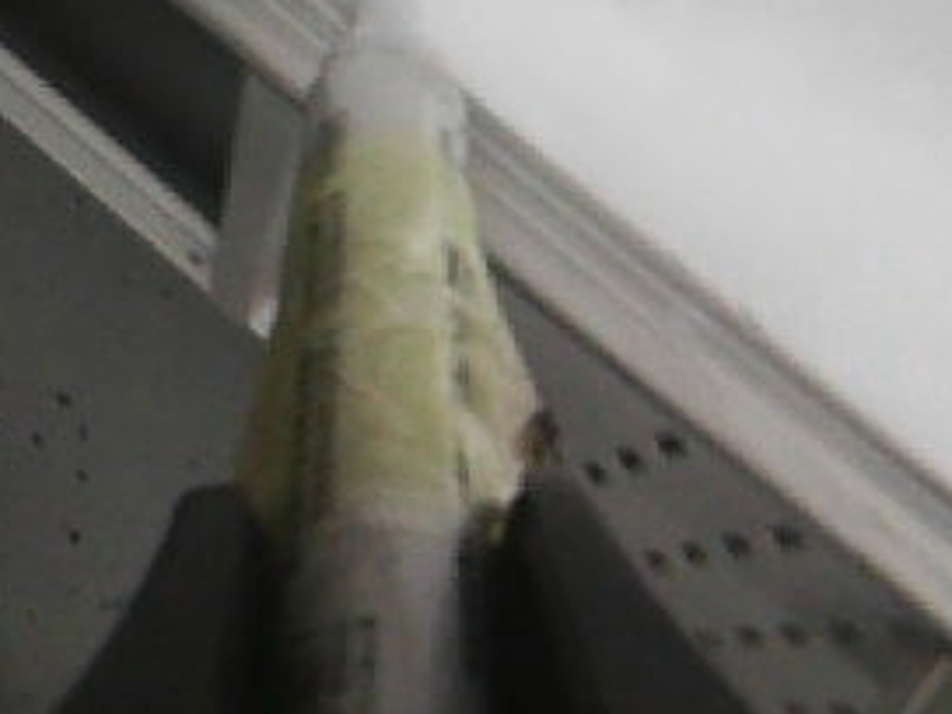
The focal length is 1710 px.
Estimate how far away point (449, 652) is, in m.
0.100
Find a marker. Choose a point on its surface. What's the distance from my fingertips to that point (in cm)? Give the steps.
Where the fingertips would meet: pixel (398, 617), depth ≈ 11.7 cm
Marker: pixel (393, 418), depth ≈ 11.6 cm
Forward = object depth − fingertip depth = 11.6 − 11.7 = -0.1 cm
Right of the fingertips ≈ 0.0 cm
Down from the fingertips ≈ -1.4 cm
Total distance = √(forward² + right² + down²) = √((-0.1)² + 0.0² + (-1.4)²) = 1.4 cm
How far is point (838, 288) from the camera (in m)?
0.244
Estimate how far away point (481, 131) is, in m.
0.259
